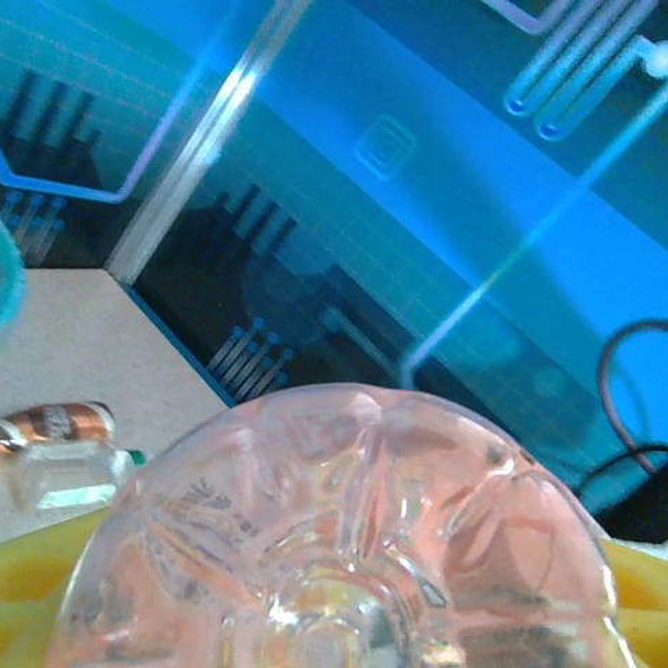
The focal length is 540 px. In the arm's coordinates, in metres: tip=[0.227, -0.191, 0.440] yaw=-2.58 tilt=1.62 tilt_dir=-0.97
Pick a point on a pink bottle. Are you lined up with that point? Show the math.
Pink bottle: pixel (333, 543)
Spot straight below the gripper: below the image
Gap right in the image ≈ -0.009 m
Gap up in the image ≈ -0.022 m (as if seen from straight overhead; perspective puts the point's pixel above the landing spot)
Image right, in the arm's axes = (cos(yaw), sin(yaw)) = (cos(-2.58), sin(-2.58)) = (-0.846, -0.533)
Image up, in the arm's axes = (-sin(yaw), cos(yaw)) = (0.533, -0.846)
Move = gap right · image right + gap up · image up = -0.009 · (-0.846, -0.533) + (-0.022) · (0.533, -0.846) = (-0.004, 0.023) m
New position = tip + move = (0.227, -0.191) + (-0.004, 0.023) = (0.223, -0.168) m
Length of the move = √((-0.004)² + 0.023²) = 0.023 m
Lined up (within 0.02 m)? 0.023 ≥ 0.02, so no
